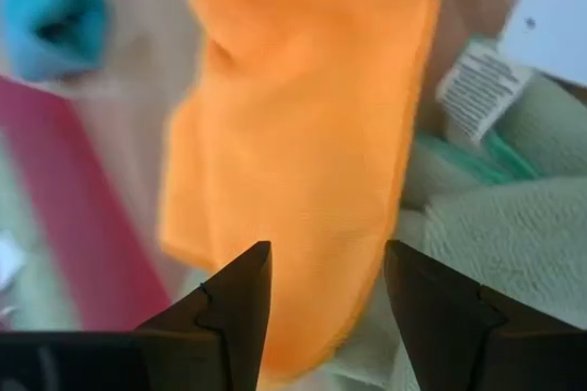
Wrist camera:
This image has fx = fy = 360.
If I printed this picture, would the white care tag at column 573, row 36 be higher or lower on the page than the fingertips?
higher

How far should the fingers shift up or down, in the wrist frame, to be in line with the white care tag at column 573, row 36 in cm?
up by 6.7 cm

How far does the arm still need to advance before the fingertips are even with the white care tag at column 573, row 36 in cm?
4.5 cm

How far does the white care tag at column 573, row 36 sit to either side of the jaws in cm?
right by 9.1 cm

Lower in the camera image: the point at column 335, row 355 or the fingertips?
the point at column 335, row 355

